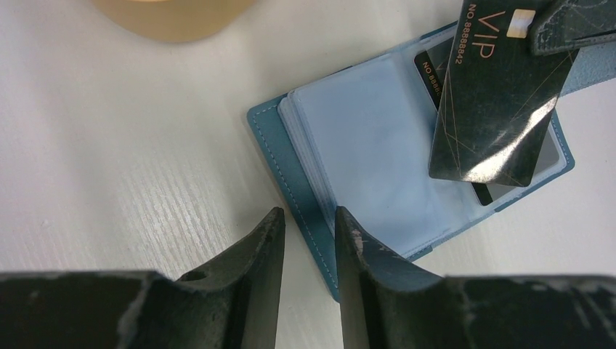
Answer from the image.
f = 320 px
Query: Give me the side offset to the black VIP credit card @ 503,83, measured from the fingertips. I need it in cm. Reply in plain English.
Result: The horizontal offset in the image from the tool tip to the black VIP credit card @ 503,83 is 9.1 centimetres right.
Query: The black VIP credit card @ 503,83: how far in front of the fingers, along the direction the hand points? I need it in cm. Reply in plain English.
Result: The forward offset of the black VIP credit card @ 503,83 from the gripper's fingertips along the gripper's axis is 4.4 centimetres.
